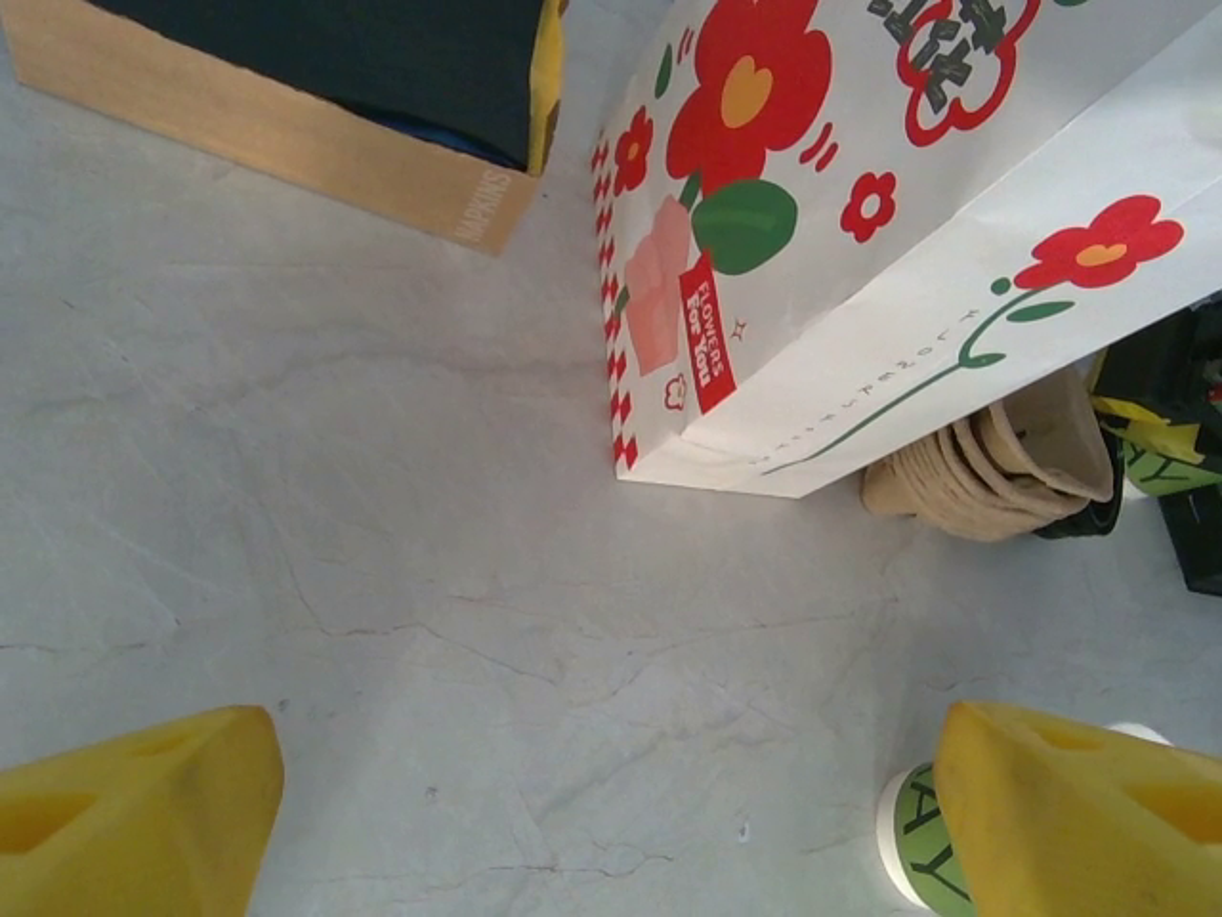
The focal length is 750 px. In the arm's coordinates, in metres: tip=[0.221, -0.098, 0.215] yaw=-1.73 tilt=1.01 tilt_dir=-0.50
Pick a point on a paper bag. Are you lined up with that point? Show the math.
Paper bag: at (881, 211)
Spot straight below the gripper: (323, 806)
Gap right in the image ~ 0.105 m
Gap up in the image ~ 0.156 m
Image right, in the arm's axes = (cos(yaw), sin(yaw)) = (cos(-1.73), sin(-1.73)) = (-0.159, -0.987)
Image up, in the arm's axes = (-sin(yaw), cos(yaw)) = (0.987, -0.159)
Move = gap right * image right + gap up * image up = 0.105 * (-0.159, -0.987) + 0.156 * (0.987, -0.159) = (0.137, -0.128) m
Target = tip + move = (0.221, -0.098) + (0.137, -0.128) = (0.358, -0.226) m
Length of the move = sqrt(0.137**2 + (-0.128)**2) = 0.187 m
Lined up (within 0.02 m)? 0.187 >= 0.02, so no
